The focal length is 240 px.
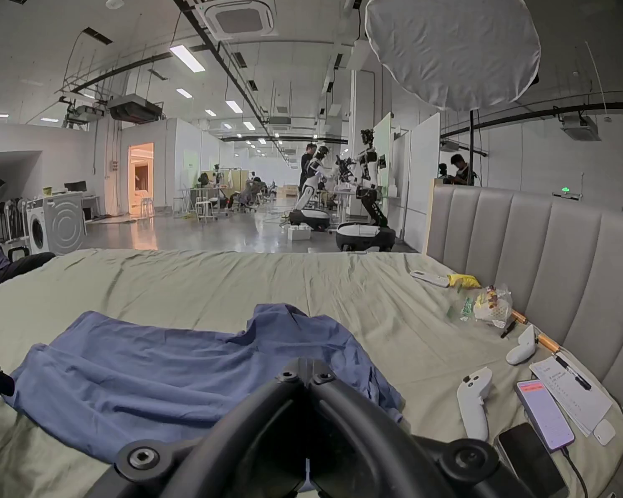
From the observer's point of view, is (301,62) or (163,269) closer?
(163,269)

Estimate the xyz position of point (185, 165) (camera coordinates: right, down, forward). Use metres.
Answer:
(-3.870, -2.619, 6.371)

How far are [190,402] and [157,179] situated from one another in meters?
7.621

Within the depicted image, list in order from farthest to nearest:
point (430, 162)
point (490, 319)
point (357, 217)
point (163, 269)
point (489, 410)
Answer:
point (357, 217) → point (430, 162) → point (163, 269) → point (490, 319) → point (489, 410)

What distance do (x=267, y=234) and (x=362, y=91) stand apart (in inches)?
179.98

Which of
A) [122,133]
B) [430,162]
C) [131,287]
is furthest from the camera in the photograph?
[122,133]

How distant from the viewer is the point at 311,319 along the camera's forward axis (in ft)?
1.580

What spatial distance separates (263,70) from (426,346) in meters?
8.016

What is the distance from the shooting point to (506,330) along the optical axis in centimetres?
43.7

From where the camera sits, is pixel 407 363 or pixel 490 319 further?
pixel 490 319

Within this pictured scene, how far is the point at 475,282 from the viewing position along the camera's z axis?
2.203 ft

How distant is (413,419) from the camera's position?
255 millimetres

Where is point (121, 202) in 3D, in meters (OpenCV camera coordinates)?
(-5.957, -1.552, 5.800)

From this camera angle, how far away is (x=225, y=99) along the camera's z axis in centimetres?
607.8

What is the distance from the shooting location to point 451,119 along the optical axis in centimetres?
703.3

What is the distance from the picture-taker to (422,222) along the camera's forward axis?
2.752m

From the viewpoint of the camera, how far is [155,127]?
5.587 m

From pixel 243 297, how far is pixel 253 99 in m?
8.179

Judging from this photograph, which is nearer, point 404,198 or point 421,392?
point 421,392

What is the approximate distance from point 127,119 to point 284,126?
5.030 metres

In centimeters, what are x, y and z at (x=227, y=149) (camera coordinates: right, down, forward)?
(-264.5, -316.5, 681.7)

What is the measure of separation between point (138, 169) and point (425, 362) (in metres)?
8.412

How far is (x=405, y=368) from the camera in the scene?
14.26 inches
